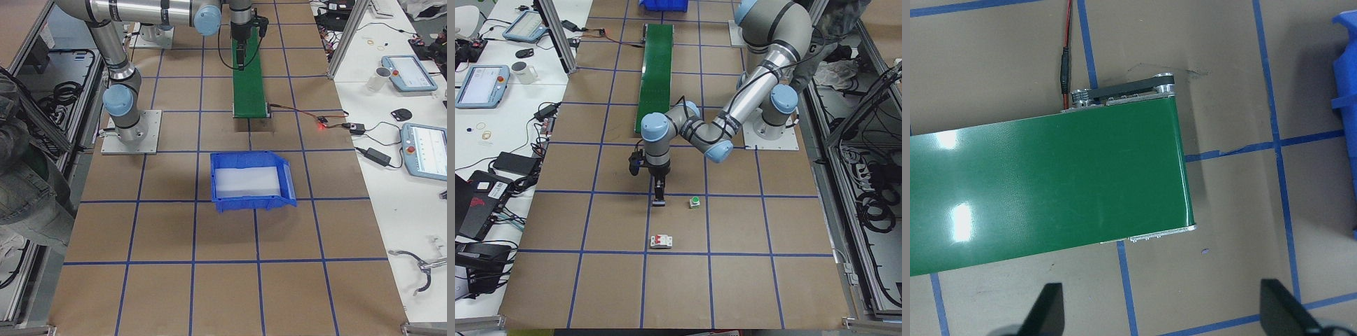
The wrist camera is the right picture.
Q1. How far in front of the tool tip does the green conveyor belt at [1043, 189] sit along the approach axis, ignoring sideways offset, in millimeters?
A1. 204

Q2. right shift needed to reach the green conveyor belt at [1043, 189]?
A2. no

